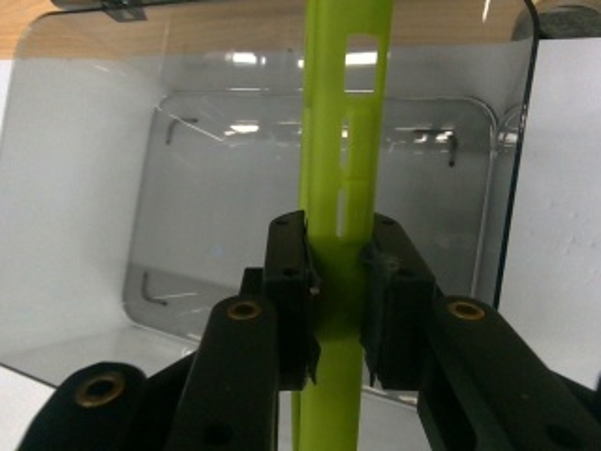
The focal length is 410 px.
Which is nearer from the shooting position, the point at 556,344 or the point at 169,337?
the point at 556,344

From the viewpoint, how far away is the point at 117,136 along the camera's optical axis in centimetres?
26.4

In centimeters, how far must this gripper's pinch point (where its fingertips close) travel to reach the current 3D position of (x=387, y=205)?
12.1

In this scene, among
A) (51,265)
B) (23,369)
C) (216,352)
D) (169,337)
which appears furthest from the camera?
(169,337)

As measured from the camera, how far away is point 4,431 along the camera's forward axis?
31.9 cm

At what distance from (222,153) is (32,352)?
15.4 centimetres

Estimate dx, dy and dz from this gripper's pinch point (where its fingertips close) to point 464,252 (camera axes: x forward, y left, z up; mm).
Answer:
(96, -77, -7)

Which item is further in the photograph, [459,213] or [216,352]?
[459,213]

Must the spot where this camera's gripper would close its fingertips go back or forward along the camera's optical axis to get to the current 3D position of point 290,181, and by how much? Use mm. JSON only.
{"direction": "forward", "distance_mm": 134}

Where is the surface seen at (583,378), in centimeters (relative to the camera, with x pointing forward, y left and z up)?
(18.8, -12.8, -7.0)

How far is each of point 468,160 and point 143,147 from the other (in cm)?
21.4

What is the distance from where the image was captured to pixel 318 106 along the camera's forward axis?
85 millimetres

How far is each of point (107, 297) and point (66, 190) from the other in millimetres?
82

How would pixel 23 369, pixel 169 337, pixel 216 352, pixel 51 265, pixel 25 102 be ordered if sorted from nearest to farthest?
pixel 216 352
pixel 23 369
pixel 25 102
pixel 51 265
pixel 169 337

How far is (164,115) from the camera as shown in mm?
285

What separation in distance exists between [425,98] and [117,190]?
0.662 ft

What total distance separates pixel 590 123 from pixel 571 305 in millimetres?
86

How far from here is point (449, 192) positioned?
21.4cm

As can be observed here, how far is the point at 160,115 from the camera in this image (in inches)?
11.27

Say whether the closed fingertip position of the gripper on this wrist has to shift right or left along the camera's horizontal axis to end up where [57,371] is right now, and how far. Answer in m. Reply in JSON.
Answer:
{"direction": "left", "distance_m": 0.120}

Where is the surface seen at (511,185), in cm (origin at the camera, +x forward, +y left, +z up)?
(11.7, -6.0, 1.1)

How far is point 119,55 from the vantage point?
9.11 inches

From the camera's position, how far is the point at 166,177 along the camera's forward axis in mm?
280

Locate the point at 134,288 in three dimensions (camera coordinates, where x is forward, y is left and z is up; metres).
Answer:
(0.283, 0.117, -0.044)

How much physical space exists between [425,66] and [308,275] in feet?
0.602

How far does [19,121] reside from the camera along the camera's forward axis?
0.664 feet

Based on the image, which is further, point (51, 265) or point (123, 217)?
point (123, 217)
